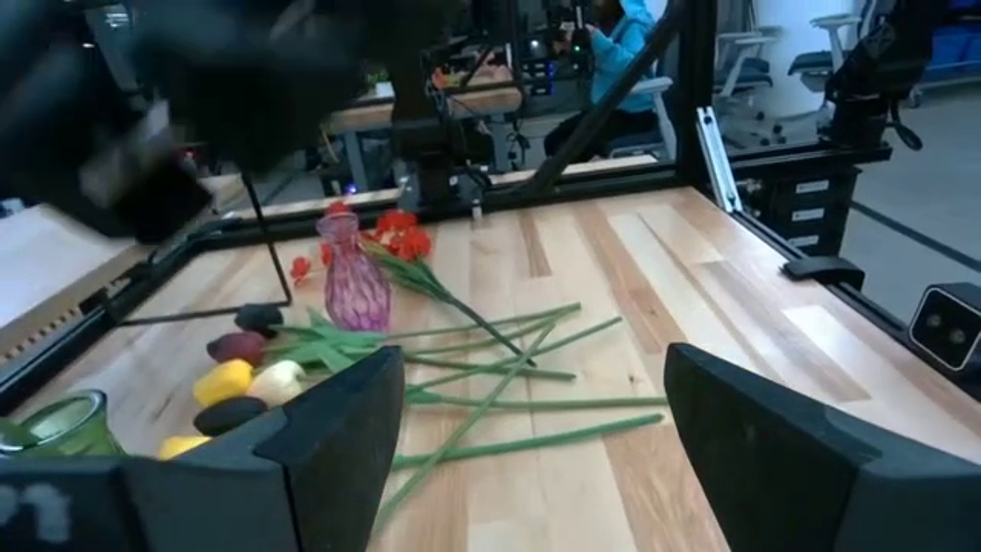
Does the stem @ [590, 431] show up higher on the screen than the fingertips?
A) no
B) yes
A
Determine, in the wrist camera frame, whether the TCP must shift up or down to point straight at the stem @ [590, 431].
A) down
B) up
A
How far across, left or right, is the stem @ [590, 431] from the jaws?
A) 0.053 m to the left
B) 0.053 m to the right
B
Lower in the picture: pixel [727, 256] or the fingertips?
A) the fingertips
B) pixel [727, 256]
A
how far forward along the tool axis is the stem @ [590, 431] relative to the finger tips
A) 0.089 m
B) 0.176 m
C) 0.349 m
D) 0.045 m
B
